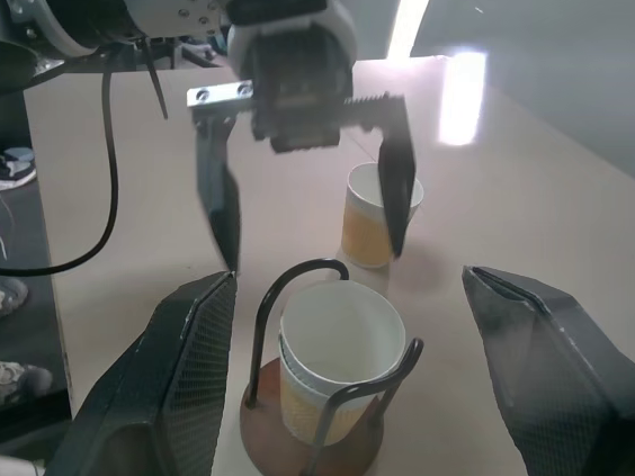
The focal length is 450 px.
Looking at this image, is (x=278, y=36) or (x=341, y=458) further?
(x=341, y=458)

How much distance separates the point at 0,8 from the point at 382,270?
0.350 metres

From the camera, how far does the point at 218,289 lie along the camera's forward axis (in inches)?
3.48

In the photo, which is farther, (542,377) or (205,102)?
(205,102)

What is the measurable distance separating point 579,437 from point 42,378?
1.199m

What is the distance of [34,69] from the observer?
264mm

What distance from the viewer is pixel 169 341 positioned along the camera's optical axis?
69mm

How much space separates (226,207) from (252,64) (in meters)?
0.070

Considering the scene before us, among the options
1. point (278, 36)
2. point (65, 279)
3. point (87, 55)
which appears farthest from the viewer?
point (65, 279)

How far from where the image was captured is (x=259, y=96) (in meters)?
0.205

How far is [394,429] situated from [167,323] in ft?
0.952

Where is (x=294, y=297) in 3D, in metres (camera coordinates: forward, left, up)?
(0.248, 0.013, -0.033)

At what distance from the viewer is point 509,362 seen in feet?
0.269

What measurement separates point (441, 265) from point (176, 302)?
1.363ft

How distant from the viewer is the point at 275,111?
8.18 inches

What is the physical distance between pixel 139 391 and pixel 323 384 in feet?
0.560

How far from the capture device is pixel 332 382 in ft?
0.714

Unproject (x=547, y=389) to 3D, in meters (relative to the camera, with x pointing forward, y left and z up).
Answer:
(0.070, -0.037, -0.024)

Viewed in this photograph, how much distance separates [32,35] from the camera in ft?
0.797

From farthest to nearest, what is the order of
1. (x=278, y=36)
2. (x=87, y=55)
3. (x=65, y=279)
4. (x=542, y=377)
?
(x=65, y=279)
(x=87, y=55)
(x=278, y=36)
(x=542, y=377)

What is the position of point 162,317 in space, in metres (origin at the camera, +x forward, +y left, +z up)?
(0.074, 0.026, -0.013)

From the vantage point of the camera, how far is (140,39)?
261 millimetres
